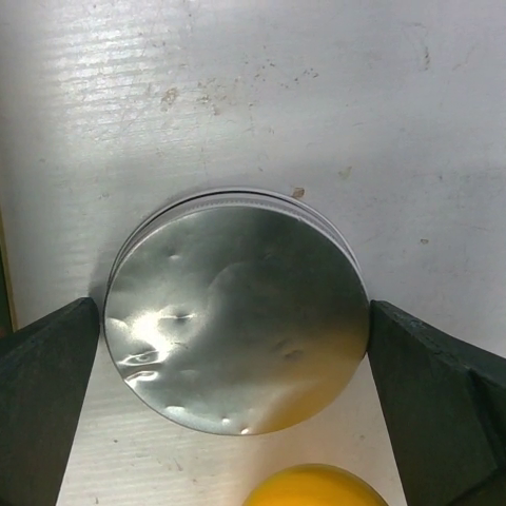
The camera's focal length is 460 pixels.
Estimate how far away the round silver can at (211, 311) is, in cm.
13.8
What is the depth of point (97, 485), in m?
0.179
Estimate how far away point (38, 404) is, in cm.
10.5
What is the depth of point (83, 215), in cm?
13.9
